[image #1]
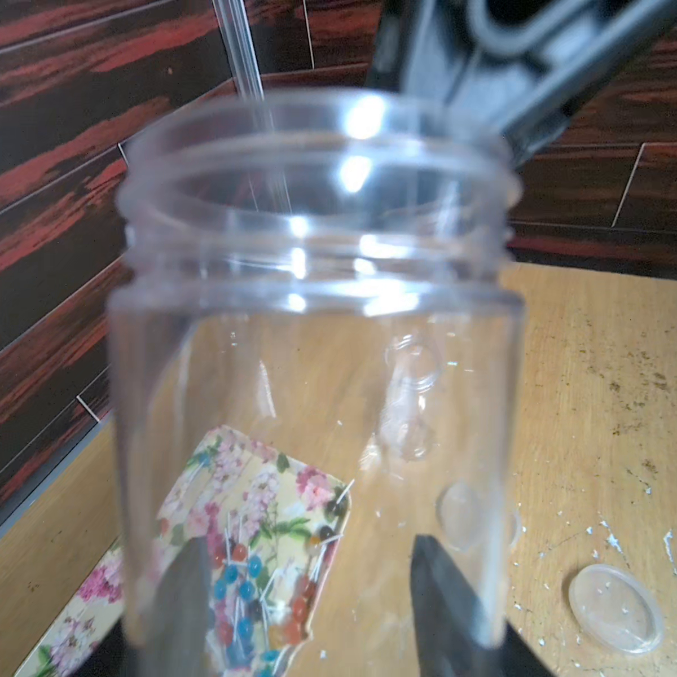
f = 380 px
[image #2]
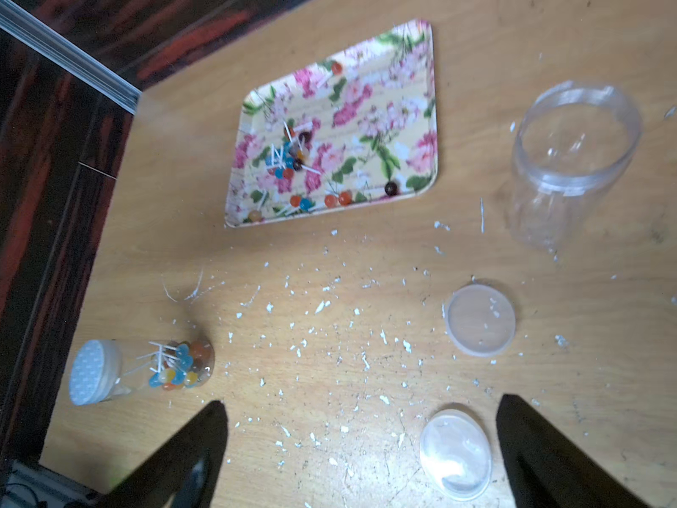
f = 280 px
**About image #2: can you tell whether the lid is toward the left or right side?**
right

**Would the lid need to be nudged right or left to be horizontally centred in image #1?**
left

